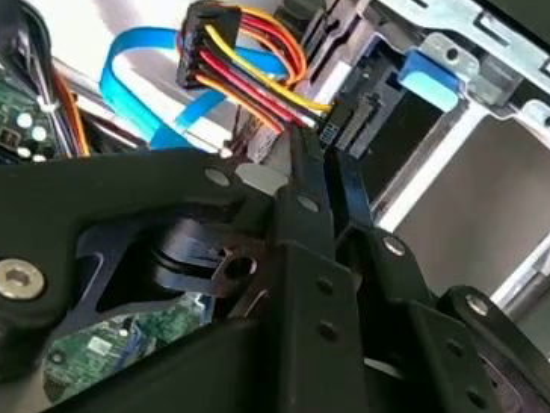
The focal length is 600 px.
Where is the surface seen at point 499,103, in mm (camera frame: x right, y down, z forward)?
(63, -29, 169)

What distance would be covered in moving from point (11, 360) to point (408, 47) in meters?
0.13

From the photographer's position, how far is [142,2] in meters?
0.31

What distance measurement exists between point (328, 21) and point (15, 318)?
19.4cm

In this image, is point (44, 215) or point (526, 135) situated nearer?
point (44, 215)

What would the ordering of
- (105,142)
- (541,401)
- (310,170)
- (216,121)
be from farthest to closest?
(216,121) → (105,142) → (310,170) → (541,401)

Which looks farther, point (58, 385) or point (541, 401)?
point (58, 385)

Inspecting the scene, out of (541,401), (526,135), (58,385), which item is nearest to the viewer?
(541,401)

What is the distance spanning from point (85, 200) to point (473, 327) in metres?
0.07

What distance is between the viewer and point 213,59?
169 mm

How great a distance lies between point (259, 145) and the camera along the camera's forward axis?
0.24 meters

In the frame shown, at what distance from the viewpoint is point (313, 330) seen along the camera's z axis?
8.4 cm

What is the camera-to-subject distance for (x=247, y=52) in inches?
8.59

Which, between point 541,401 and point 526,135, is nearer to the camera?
point 541,401

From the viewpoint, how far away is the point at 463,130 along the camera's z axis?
0.574 feet

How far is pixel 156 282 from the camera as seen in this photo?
0.11m

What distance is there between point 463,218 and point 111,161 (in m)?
0.20

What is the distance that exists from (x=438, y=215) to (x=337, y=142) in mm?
127

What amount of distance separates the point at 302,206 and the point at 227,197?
0.055 ft

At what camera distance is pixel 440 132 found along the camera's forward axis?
0.18 meters

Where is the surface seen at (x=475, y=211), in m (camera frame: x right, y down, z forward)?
(0.087, 0.002, 0.261)

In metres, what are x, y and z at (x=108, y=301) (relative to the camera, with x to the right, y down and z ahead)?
(-0.030, 0.017, 0.108)

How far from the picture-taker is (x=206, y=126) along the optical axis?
30.7 cm
